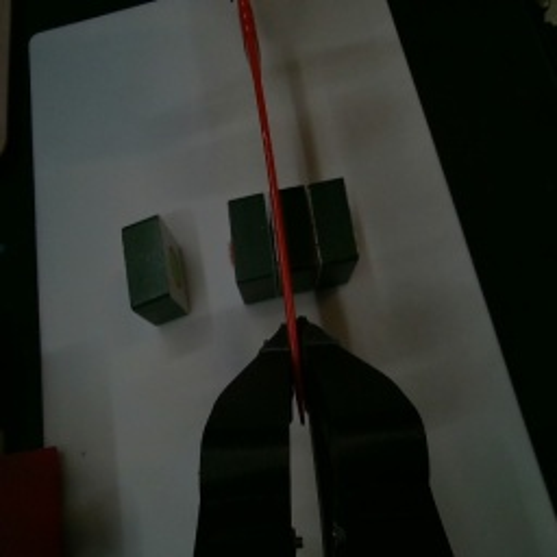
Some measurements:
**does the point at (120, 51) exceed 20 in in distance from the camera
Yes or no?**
No.

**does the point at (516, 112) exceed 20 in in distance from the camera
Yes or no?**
No.

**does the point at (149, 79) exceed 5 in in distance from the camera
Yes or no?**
Yes.

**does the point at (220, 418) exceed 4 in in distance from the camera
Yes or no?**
No.

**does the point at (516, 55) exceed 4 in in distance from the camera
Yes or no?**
Yes.

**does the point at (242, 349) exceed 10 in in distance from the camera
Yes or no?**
No.

